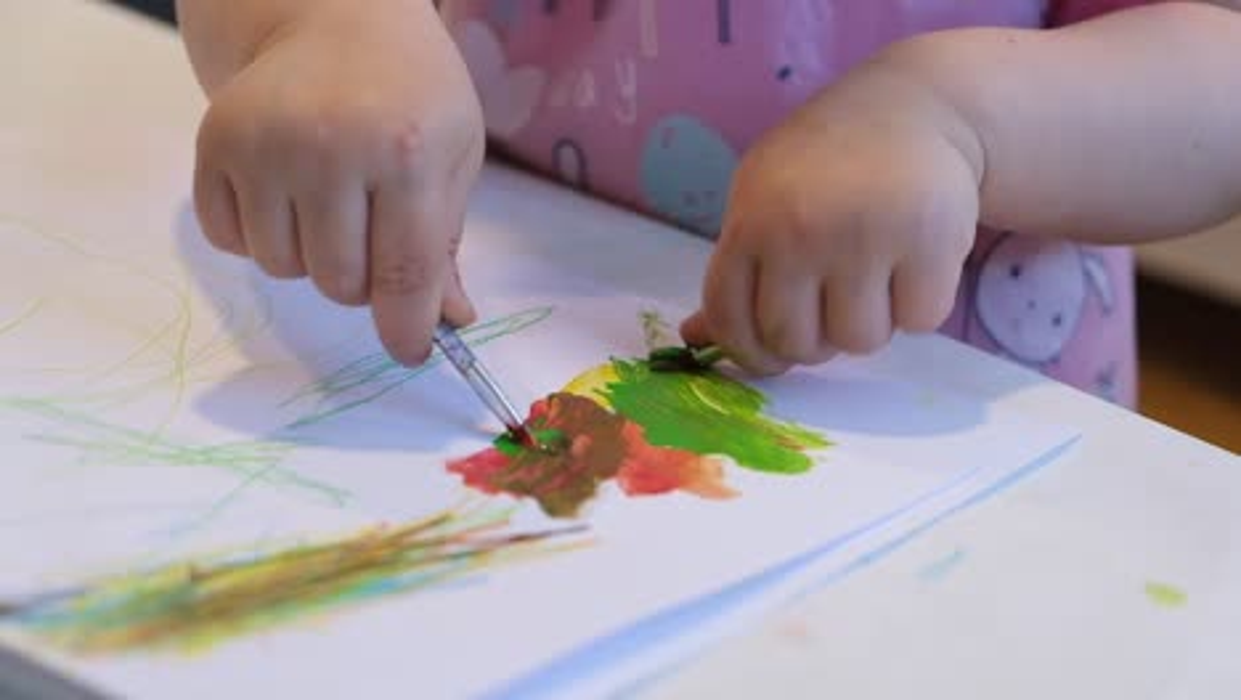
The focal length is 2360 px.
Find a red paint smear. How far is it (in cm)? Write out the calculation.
Pixel: (590, 460)
Endpoints: (449, 462), (722, 467)
Apparent span = √((722 - 449)² + (467 - 462)²) = 273 px
True span ≈ 6.6 cm
Depth = focal length · true span / apparent span = 2360 · 6.6 / 273 = 57.1 cm
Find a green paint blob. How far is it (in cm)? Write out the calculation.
Pixel: (709, 417)
Endpoints: (611, 383), (826, 446)
Apparent span = √((826 - 611)² + (446 - 383)²) = 224 px
True span ≈ 5.7 cm
Depth = focal length · true span / apparent span = 2360 · 5.7 / 224 = 60.1 cm
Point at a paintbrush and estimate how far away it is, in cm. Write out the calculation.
Pixel: (481, 383)
Endpoints: (436, 327), (531, 444)
Apparent span = √((531 - 436)² + (444 - 327)²) = 151 px
True span ≈ 3.8 cm
Depth = focal length · true span / apparent span = 2360 · 3.8 / 151 = 59.4 cm
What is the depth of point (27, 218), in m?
0.67
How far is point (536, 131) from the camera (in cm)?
78.5
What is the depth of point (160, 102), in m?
0.78
